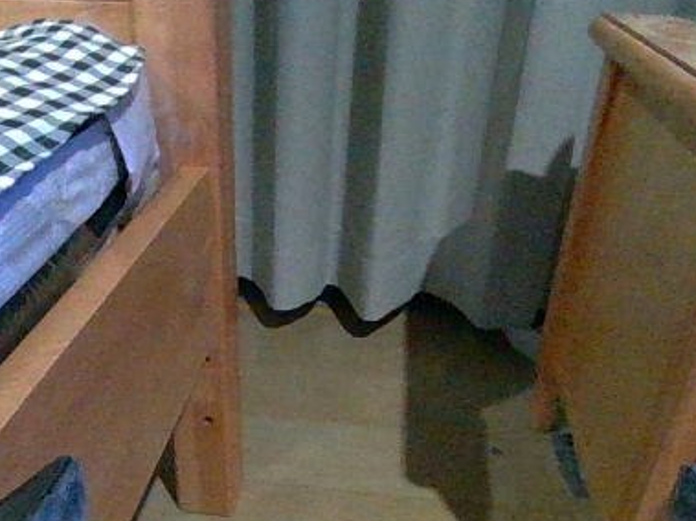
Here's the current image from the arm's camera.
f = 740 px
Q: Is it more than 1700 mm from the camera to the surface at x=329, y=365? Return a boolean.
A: False
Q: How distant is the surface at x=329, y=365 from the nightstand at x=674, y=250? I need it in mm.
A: 576 mm.
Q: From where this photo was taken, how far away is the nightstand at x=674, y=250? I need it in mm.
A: 505 mm.
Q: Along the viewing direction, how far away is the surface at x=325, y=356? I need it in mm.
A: 1023 mm.
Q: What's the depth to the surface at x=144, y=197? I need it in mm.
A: 494 mm.
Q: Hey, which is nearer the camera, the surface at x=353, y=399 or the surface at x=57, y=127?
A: The surface at x=57, y=127.
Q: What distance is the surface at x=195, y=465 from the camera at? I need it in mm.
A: 698 mm.
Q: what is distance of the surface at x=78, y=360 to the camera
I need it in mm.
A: 337 mm.
